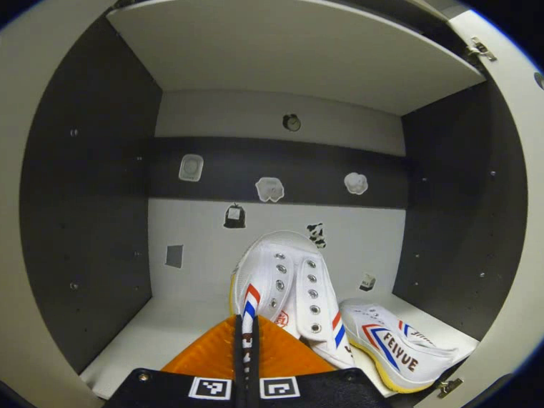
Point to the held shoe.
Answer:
(291,290)

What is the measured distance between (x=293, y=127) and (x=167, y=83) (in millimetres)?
225

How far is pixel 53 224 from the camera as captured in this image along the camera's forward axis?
0.389ft

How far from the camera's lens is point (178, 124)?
0.322 metres

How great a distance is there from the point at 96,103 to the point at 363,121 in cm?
39.4

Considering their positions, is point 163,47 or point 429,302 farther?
point 429,302

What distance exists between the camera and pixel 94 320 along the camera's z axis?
155 mm

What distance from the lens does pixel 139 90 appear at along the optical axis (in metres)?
0.242

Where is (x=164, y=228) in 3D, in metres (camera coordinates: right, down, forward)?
(-0.166, 0.042, 0.325)

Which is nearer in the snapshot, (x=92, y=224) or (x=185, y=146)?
(x=92, y=224)

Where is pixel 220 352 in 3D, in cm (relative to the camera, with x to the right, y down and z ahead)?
(-2.2, 8.0, 8.4)

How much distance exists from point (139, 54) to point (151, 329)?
43.3 centimetres

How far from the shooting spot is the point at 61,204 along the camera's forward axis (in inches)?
5.12

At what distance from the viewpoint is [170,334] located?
237mm

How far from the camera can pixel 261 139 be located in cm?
33.7

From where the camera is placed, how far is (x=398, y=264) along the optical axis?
386mm

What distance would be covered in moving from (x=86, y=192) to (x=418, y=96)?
501 millimetres

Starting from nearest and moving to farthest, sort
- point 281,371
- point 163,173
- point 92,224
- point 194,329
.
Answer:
point 281,371 → point 92,224 → point 194,329 → point 163,173
